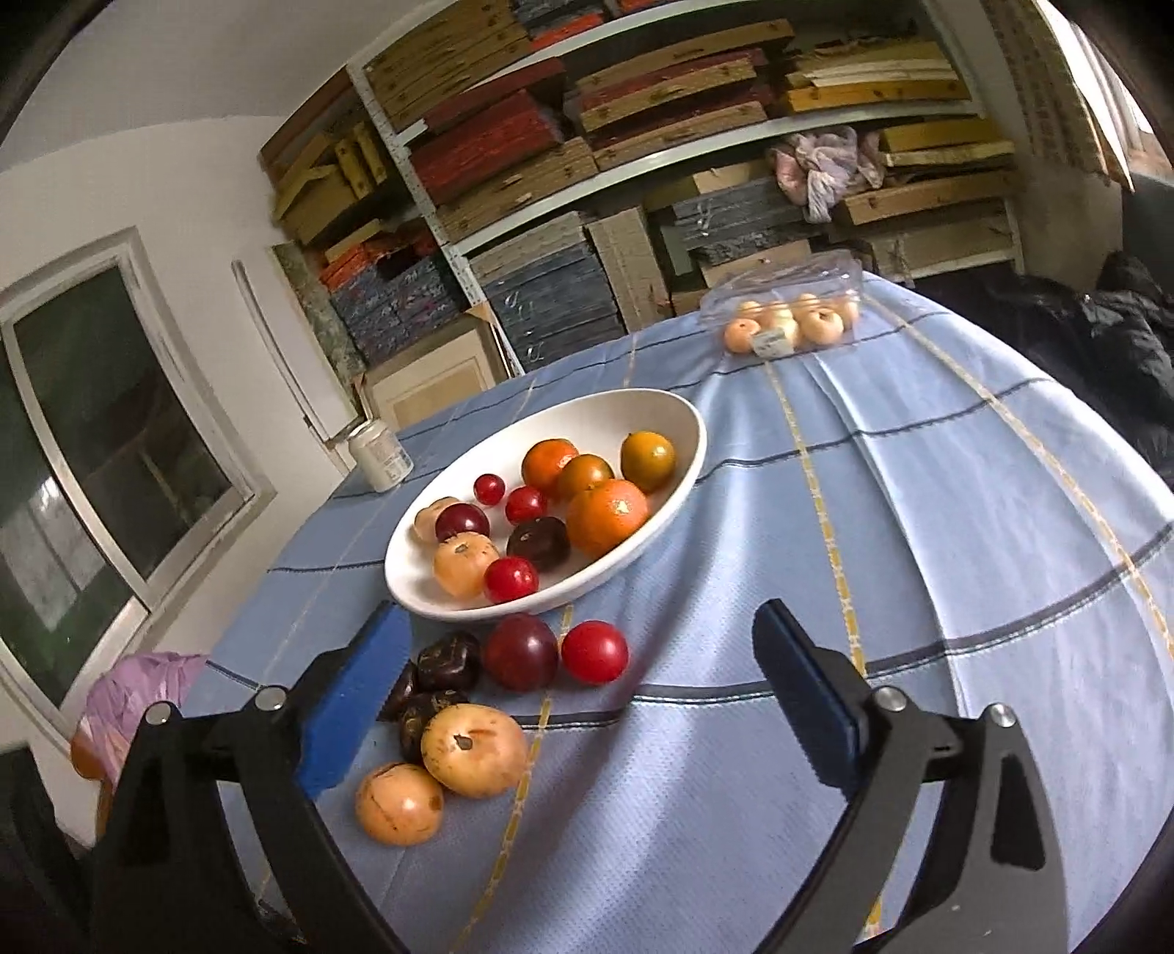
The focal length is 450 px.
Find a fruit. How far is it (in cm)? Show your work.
Position in the image: (593, 647)
Edges: (564, 637), (625, 667)
Apparent size = √((625 − 564)² + (667 − 637)²) = 68 px
Physical size ≈ 3.2 cm
Depth = focal length × physical size / apparent size = 450 × 3.2 / 68 = 21.2 cm
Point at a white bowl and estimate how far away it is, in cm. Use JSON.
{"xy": [596, 422], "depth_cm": 41.4}
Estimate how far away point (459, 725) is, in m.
0.172
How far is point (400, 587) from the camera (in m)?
0.294
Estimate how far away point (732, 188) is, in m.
1.073
